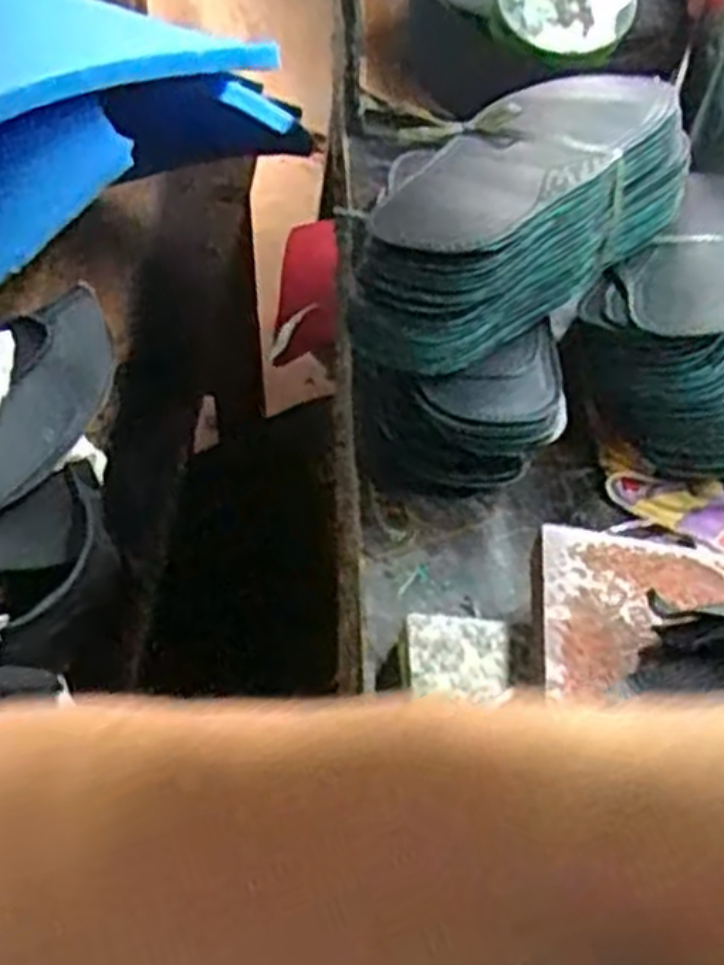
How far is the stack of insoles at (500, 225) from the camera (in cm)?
57.8
